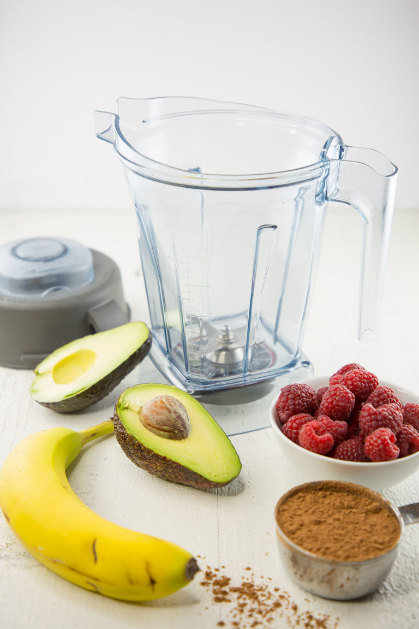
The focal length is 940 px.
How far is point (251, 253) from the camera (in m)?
0.66
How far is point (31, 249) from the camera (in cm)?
81.4
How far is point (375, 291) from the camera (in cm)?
66.0
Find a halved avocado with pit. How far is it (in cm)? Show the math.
Pixel: (174, 438)
Edge pixels: (119, 400), (234, 476)
Size in pixels = √((234 - 119)² + (476 - 400)²) = 138 px
Real size ≈ 8.9 cm
Depth = focal length · real size / size in pixels = 940 · 8.9 / 138 = 60.6 cm
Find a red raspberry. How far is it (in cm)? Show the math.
Pixel: (380, 418)
Edge pixels: (359, 420), (402, 416)
Size in pixels = √((402 - 359)² + (420 - 416)²) = 43 px
Real size ≈ 2.7 cm
Depth = focal length · real size / size in pixels = 940 · 2.7 / 43 = 59.0 cm
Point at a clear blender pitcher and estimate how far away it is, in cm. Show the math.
Pixel: (240, 231)
Edge pixels: (220, 102), (262, 379)
Size in pixels = √((262 - 220)² + (379 - 102)²) = 280 px
Real size ≈ 20.2 cm
Depth = focal length · real size / size in pixels = 940 · 20.2 / 280 = 67.8 cm
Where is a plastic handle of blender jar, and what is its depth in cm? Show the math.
Pixel: (377, 214)
Edge pixels: (361, 148), (375, 337)
Size in pixels = √((375 - 361)² + (337 - 148)²) = 190 px
Real size ≈ 12.8 cm
Depth = focal length · real size / size in pixels = 940 · 12.8 / 190 = 63.3 cm
